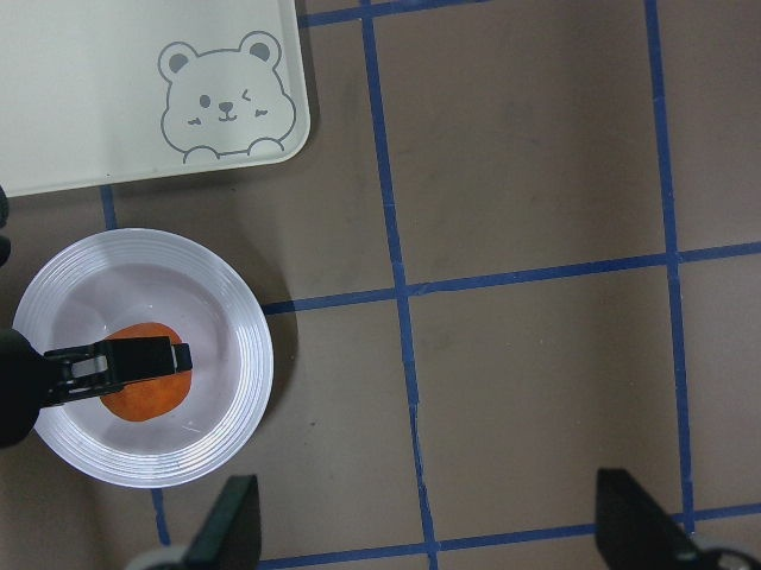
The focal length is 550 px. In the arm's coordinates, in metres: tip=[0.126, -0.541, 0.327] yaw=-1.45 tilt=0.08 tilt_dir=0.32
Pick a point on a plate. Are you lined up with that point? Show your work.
Plate: pixel (117, 279)
Spot straight below the gripper: (404, 337)
Error right in the picture ≈ -0.240 m
Error up in the picture ≈ 0.057 m
Picture right, in the arm's axes = (cos(yaw), sin(yaw)) = (cos(-1.45), sin(-1.45)) = (0.121, -0.993)
Picture up, in the arm's axes = (-sin(yaw), cos(yaw)) = (0.993, 0.121)
Move = error right · picture right + error up · picture up = -0.240 · (0.121, -0.993) + 0.057 · (0.993, 0.121) = (0.028, 0.245) m
Goal = tip + move = (0.126, -0.541) + (0.028, 0.245) = (0.154, -0.296) m
Distance to move = √(0.028² + 0.245²) = 0.247 m
Lined up (within 0.02 m)? 0.247 ≥ 0.02, so no
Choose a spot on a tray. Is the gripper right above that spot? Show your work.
Tray: pixel (133, 89)
Spot straight below the gripper: (404, 337)
Error right in the picture ≈ -0.224 m
Error up in the picture ≈ 0.218 m
Picture right, in the arm's axes = (cos(yaw), sin(yaw)) = (cos(-1.45), sin(-1.45)) = (0.121, -0.993)
Picture up, in the arm's axes = (-sin(yaw), cos(yaw)) = (0.993, 0.121)
Move = error right · picture right + error up · picture up = -0.224 · (0.121, -0.993) + 0.218 · (0.993, 0.121) = (0.189, 0.249) m
Goal = tip + move = (0.126, -0.541) + (0.189, 0.249) = (0.315, -0.292) m
Distance to move = √(0.189² + 0.249²) = 0.313 m
Lined up (within 0.02 m)? 0.313 ≥ 0.02, so no
